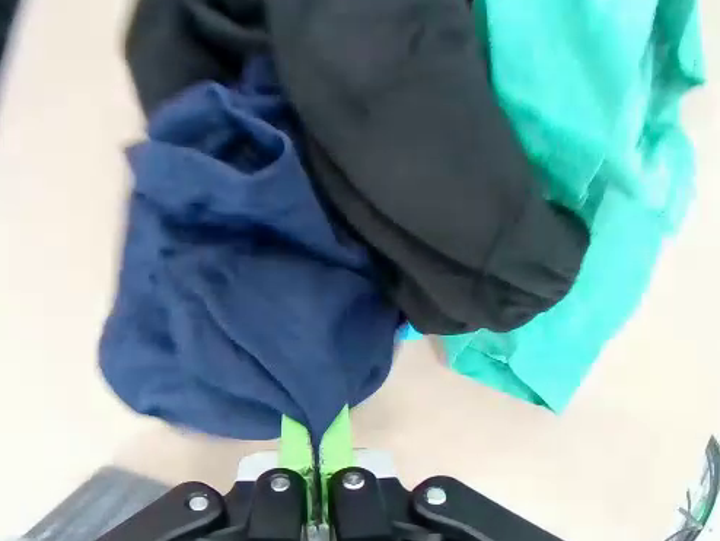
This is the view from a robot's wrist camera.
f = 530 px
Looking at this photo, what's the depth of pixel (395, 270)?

8.1 in

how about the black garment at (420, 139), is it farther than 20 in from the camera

no

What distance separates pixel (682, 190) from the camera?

8.3 in

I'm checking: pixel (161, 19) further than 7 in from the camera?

yes

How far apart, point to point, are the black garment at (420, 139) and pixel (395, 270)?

2.0 in

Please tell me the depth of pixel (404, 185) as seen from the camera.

7.4 in

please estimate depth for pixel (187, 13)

9.2 in

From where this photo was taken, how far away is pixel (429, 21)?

7.0 in

